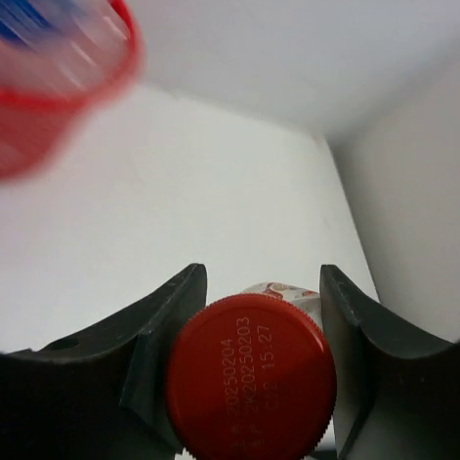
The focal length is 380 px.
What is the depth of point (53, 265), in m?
0.478
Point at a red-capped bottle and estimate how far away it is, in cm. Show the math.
Pixel: (250, 377)
Opposite edges: (165, 376), (335, 376)
Span in the image = 335 - 165 = 170 px
Actual span ≈ 4.0 cm
Distance from the camera = focal length × actual span / span in the image = 380 × 4.0 / 170 = 8.9 cm
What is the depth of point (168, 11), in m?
0.586
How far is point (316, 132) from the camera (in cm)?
100.1
